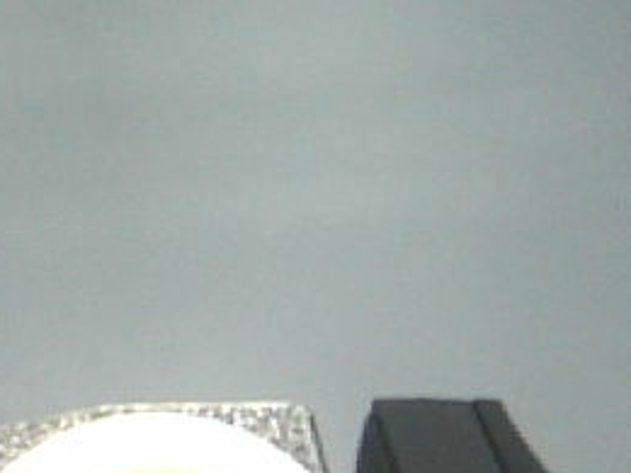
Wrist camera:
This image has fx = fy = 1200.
> For this image, determine the depth of pixel column 30, row 105. (in feet)
5.7 ft
> Which one is more distant from the lens: pixel column 156, row 265 or pixel column 25, row 20?
pixel column 25, row 20
> Depth estimate for pixel column 423, row 389, please. (in feet)
5.0 ft
> Is pixel column 304, row 10 more remote from the camera than pixel column 297, row 202?
yes
> How far does pixel column 265, row 251 lie from the point of view of this shot (feet)?
5.3 ft
